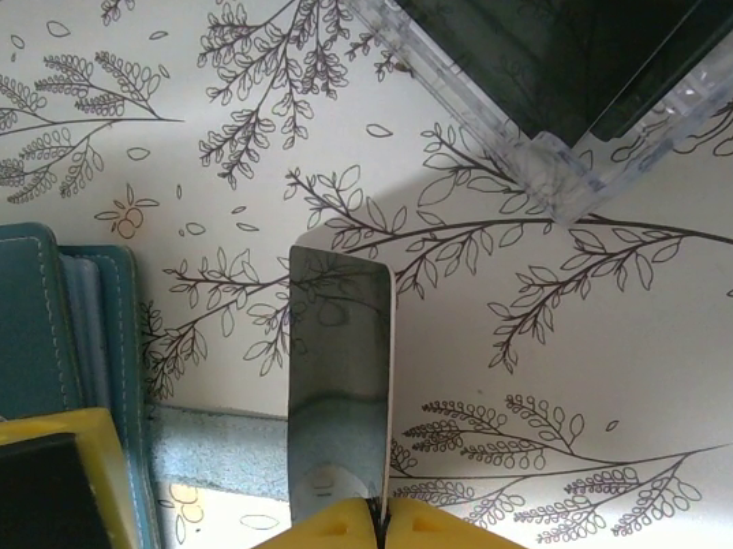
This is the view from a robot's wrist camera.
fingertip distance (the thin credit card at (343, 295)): 4.3 cm
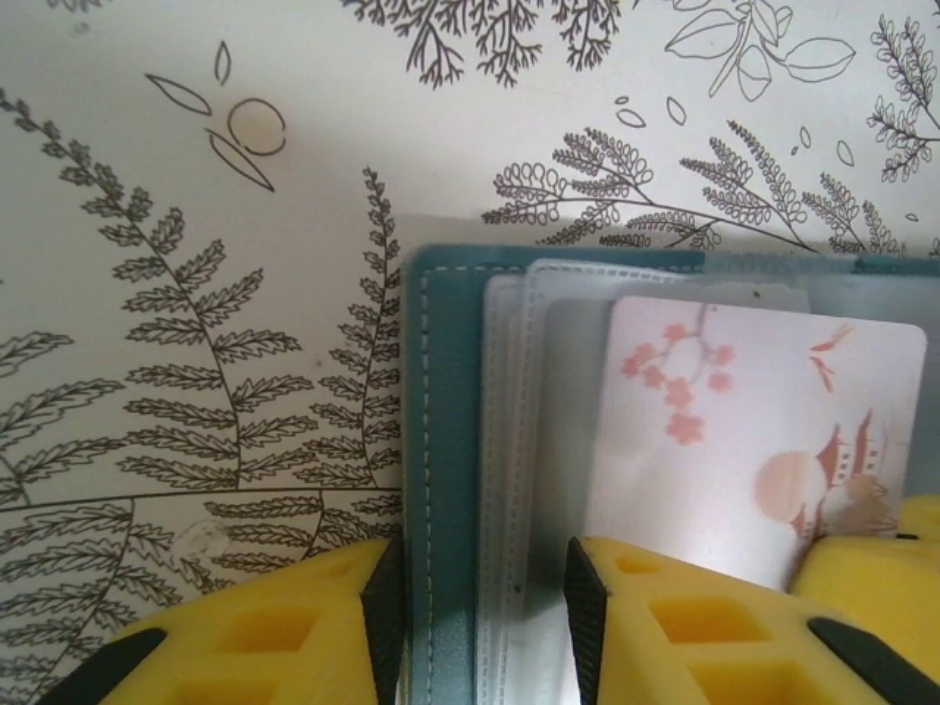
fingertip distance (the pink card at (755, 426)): 5.3 cm
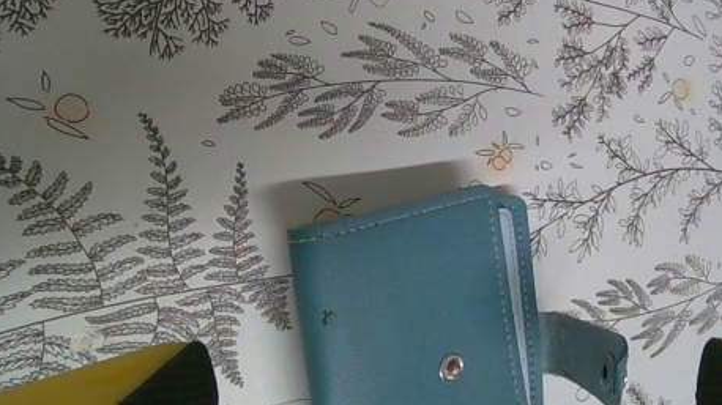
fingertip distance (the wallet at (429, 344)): 8.9 cm
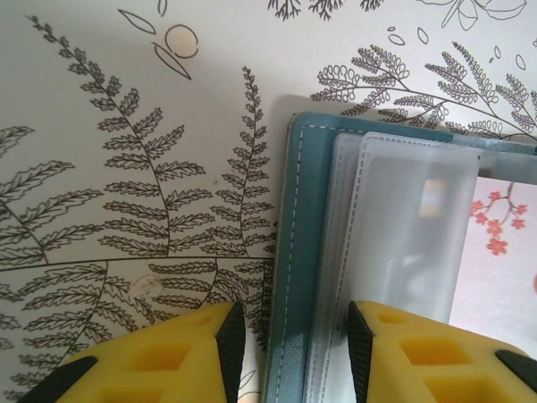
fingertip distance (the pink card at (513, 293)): 7.3 cm
